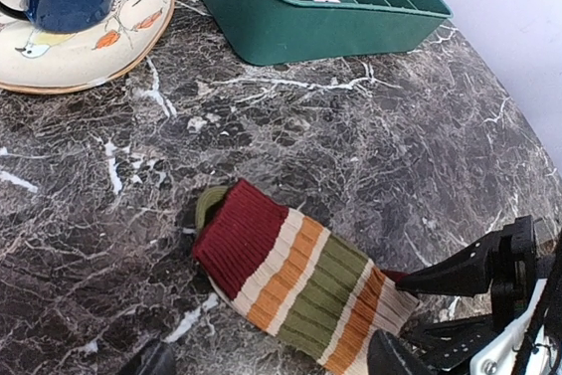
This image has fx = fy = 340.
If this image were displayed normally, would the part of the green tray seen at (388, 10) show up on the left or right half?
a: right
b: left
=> a
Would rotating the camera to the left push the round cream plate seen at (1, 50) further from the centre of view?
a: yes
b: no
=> b
